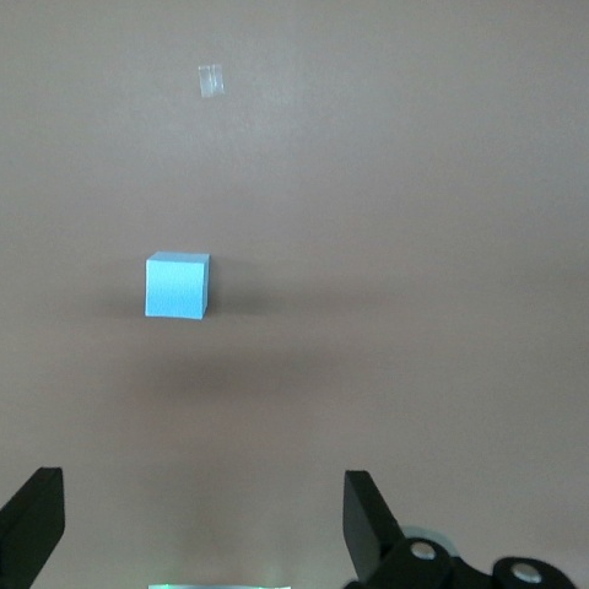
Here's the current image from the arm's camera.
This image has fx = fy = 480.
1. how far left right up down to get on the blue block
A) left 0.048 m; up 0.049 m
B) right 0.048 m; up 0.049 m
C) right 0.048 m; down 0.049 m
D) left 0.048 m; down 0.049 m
A
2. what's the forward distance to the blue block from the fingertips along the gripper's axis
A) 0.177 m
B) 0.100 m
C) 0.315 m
C
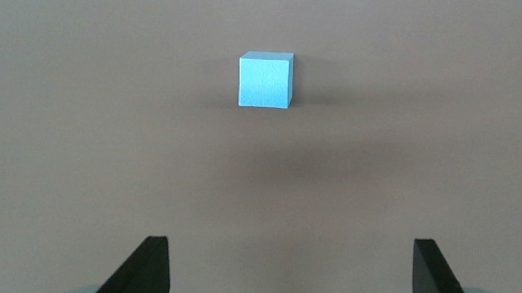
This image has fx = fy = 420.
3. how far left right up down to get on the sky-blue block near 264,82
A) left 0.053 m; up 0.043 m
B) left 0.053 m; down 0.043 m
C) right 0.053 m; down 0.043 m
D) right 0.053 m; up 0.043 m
A
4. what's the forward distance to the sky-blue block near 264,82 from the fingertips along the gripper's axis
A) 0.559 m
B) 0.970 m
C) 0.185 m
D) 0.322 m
D
